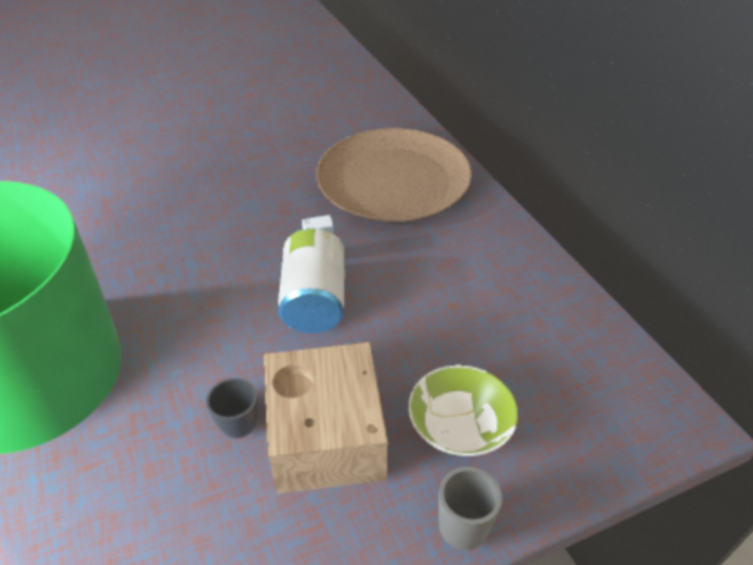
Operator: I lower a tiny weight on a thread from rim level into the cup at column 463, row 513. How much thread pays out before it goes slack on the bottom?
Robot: Approx. 6 cm
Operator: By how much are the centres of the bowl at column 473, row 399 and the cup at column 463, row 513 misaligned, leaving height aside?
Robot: Approx. 10 cm
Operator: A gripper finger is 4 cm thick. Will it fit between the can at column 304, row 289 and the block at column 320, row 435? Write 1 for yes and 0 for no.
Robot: 1
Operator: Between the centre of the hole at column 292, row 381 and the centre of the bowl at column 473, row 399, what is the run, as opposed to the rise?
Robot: Approx. 17 cm
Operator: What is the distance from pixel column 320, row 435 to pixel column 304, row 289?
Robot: Approx. 18 cm
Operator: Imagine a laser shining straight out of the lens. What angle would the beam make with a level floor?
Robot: Approx. 45°
